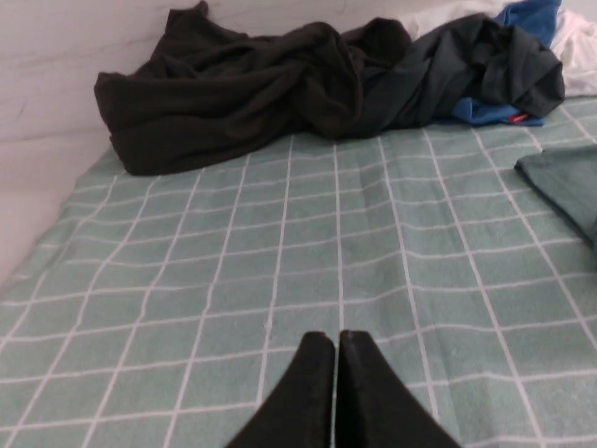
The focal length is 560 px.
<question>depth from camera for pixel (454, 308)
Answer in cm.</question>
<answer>Roughly 34.7 centimeters from the viewpoint.</answer>
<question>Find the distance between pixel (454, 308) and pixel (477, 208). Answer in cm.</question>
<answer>Around 12.5 centimeters.</answer>
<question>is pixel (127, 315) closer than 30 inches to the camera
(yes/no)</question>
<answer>Yes.</answer>
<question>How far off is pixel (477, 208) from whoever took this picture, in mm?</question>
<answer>Estimated at 443 millimeters.</answer>
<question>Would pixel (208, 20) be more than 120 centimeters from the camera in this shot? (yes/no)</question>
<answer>No.</answer>
